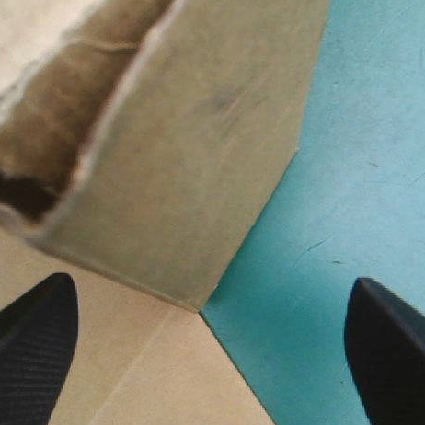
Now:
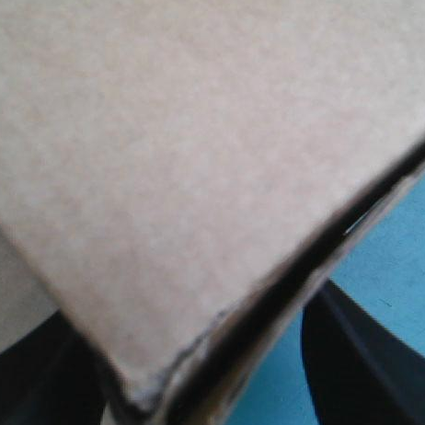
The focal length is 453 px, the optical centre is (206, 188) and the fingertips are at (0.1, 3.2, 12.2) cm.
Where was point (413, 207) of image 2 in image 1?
[388, 65]
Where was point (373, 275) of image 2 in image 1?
[357, 139]
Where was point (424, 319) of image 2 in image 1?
[413, 172]
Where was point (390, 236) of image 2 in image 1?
[368, 99]
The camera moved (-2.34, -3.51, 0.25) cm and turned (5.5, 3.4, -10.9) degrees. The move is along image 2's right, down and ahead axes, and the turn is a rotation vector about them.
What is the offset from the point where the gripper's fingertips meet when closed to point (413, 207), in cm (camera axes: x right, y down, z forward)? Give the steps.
In image 1: (388, 65)
Lens distortion: small
Without the rotation = (388, 65) rotated by (-5.5, -3.4, 10.9) degrees = (370, 145)
Parallax in y = 145 − 207 = -62 px
Pixels from centre = 145 − 188 = -43 px
Depth = (focal length × move down − pixels from centre × move ahead) / parallax = (453 × (-3.51) − (-43) × 0.25) / (-62) = (-1590.03 − (-10.75)) / (-62) = -1579.28 / (-62) = 25.5 cm
Right of the camera ≈ 11.5 cm
Down from the camera ≈ 1.1 cm
From the fingertips = (right, down, depth) − fingertips = (11.5, 1.1, 25.5) − (0.1, 3.2, 12.2) = (11.4, -2.1, 13.3) cm
Between the fingers? no
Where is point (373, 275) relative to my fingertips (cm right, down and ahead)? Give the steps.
In image 1: (357, 139)
Lens distortion: small
Without the rotation = (357, 139) rotated by (-5.5, -3.4, 10.9) degrees = (330, 209)
Parallax in y = 209 − 275 = -66 px
Pixels from centre = 209 − 188 = 21 px
Depth = (focal length × move down − pixels from centre × move ahead) / parallax = (453 × (-3.51) − 21 × 0.25) / (-66) = (-1590.03 − 5.25) / (-66) = -1595.28 / (-66) = 24.2 cm
Right of the camera = (x − centre x) × depth / focal length = (373 − 206) × 24.2 / 453 = 8.9 cm
Down from the camera = (y − centre y) × depth / focal length = (275 − 188) × 24.2 / 453 = 4.6 cm
From the fingertips = (right, down, depth) − fingertips = (8.9, 4.6, 24.2) − (0.1, 3.2, 12.2) = (8.8, 1.4, 12.0) cm
Between the fingers? no
